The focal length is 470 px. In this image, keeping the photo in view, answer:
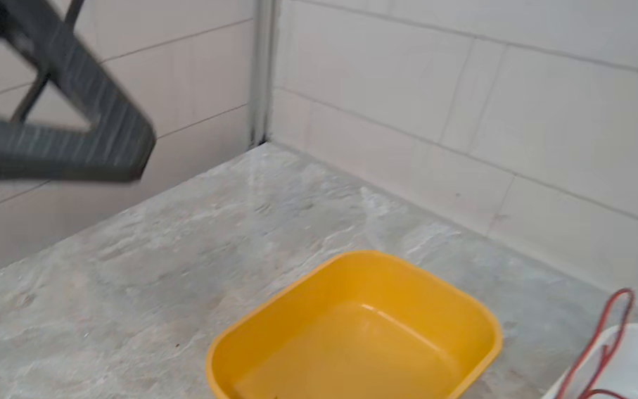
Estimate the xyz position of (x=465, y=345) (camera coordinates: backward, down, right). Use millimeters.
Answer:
(-470, 129, 129)

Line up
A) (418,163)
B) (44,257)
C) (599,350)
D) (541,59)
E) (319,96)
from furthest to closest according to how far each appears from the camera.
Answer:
(319,96) → (418,163) → (541,59) → (44,257) → (599,350)

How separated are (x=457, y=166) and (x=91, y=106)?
62.9 cm

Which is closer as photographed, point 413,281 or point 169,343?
point 169,343

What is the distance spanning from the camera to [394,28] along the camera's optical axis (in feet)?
2.32

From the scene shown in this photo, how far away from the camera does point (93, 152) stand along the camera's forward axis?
11.9 cm

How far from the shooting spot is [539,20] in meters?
0.62

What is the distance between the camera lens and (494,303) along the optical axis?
57.5 centimetres

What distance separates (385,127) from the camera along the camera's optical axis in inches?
29.75

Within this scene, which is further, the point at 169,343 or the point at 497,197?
the point at 497,197

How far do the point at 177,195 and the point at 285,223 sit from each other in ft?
0.54

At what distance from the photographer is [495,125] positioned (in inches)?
26.30

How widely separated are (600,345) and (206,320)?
0.34m

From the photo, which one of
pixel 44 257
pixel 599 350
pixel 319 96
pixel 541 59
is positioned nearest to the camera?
pixel 599 350

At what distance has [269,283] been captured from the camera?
0.55m

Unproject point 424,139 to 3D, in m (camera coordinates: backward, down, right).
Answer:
(-0.728, -0.066, 0.130)

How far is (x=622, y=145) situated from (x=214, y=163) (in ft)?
1.75

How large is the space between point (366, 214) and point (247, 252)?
18.3cm

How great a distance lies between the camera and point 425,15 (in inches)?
26.85

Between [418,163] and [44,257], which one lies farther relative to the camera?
[418,163]

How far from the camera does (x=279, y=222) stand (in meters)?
0.65

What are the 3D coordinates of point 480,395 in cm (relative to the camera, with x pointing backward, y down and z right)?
(-46.4, 17.0, 14.3)
